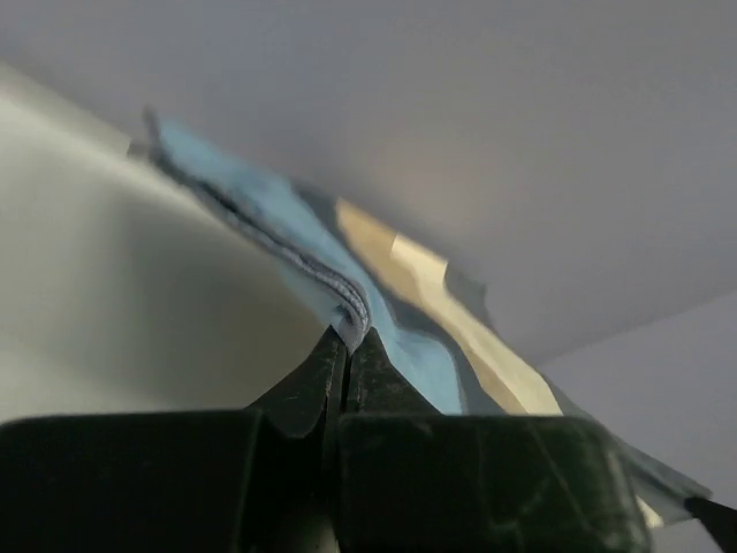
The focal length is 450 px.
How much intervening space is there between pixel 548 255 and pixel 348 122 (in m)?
0.396

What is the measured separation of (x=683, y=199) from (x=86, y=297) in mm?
729

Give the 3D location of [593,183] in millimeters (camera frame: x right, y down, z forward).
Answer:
(293, -131, 591)

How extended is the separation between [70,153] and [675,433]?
99.6cm

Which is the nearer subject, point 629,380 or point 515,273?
point 515,273

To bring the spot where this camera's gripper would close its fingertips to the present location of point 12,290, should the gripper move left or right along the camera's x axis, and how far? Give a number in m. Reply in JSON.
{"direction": "left", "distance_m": 0.275}

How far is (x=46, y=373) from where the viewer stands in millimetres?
338

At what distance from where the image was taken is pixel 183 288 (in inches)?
18.18

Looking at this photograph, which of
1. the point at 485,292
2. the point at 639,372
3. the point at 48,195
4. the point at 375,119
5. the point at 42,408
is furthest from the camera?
the point at 639,372

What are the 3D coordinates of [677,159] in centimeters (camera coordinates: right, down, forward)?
(38.4, -15.5, 55.9)

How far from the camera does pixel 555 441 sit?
3.3 cm

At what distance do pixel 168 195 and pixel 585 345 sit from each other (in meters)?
0.863

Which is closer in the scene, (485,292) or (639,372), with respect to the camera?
(485,292)

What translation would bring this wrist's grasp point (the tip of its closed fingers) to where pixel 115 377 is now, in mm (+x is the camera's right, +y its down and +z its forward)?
(-208, 62, 223)

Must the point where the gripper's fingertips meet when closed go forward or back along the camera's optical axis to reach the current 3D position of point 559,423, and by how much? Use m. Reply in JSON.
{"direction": "back", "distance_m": 0.115}

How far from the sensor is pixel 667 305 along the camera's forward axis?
0.849m

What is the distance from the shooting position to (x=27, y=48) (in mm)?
425

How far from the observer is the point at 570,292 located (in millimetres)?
801

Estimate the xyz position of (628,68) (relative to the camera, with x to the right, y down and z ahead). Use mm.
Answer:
(265, -221, 460)

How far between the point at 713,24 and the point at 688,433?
0.664 metres

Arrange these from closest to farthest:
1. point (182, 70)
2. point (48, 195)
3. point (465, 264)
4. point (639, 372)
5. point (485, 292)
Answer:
point (48, 195), point (182, 70), point (465, 264), point (485, 292), point (639, 372)

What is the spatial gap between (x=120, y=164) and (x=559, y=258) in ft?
2.055

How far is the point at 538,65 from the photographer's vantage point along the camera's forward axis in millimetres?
456

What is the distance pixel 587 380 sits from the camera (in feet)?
3.084

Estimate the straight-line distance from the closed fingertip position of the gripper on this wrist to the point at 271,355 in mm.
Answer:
377

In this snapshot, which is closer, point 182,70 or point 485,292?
point 182,70

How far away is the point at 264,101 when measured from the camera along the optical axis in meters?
0.480
